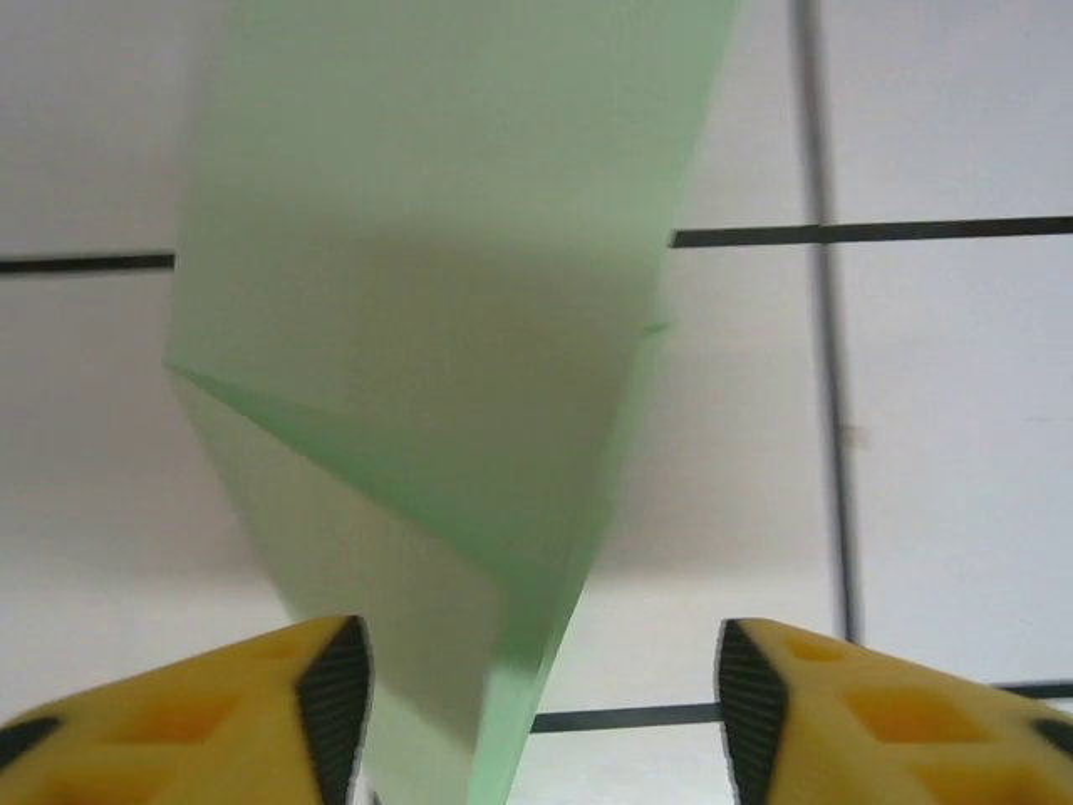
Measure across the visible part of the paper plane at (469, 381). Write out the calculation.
True size ≈ 10.0 cm
Opposite edges: (172, 314), (635, 419)
Apparent size = √((635 − 172)² + (419 − 314)²) = 475 px
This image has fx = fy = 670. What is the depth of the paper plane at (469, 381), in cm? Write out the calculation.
Distance = focal length × true size / apparent size = 670 × 10.0 / 475 = 14.1 cm
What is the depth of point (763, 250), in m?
0.143
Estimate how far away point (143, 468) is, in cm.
13.8
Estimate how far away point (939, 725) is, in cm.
6.8
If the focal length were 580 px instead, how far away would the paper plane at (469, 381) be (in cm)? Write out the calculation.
Distance = focal length × true size / apparent size = 580 × 10.0 / 475 = 12.2 cm
